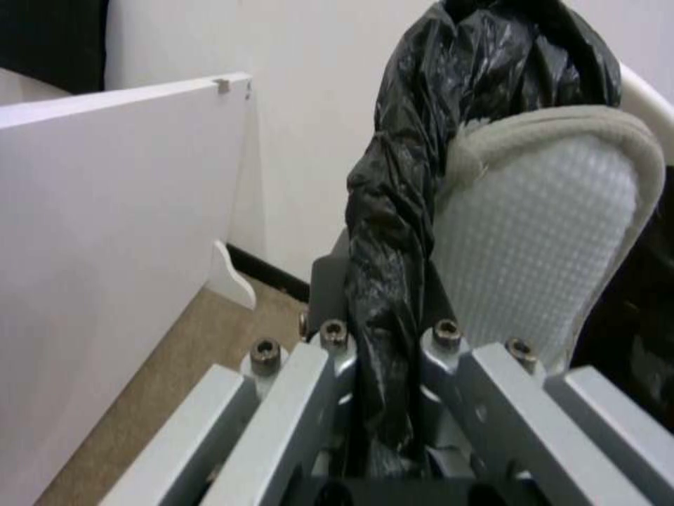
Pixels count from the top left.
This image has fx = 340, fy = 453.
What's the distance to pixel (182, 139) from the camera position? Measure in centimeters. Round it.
Around 59 centimeters.

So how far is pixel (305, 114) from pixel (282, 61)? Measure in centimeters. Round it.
approx 11 centimeters

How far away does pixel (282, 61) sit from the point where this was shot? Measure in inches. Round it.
Close to 33 inches.

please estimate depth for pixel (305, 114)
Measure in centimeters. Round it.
87 centimeters, roughly.

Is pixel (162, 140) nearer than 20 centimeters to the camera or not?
No.

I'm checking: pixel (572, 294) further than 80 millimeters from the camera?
Yes.

